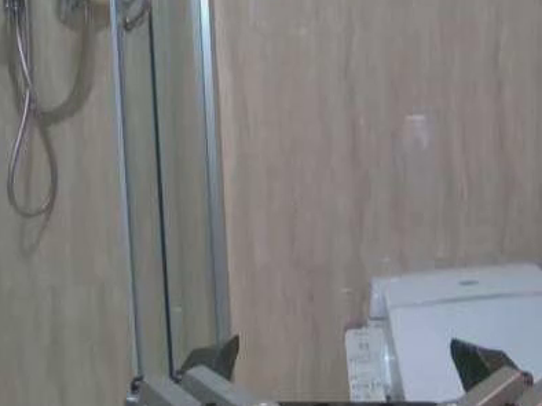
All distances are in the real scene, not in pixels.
<question>Could you work out the distance between the spot at pixel [163, 354] and the spot at pixel [528, 237]?</question>
<answer>~89.1 cm</answer>
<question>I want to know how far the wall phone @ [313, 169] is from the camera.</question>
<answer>not in the image</answer>
<question>In this picture, how far from the camera is the spot at pixel [278, 324]?</question>
<answer>~113.4 cm</answer>
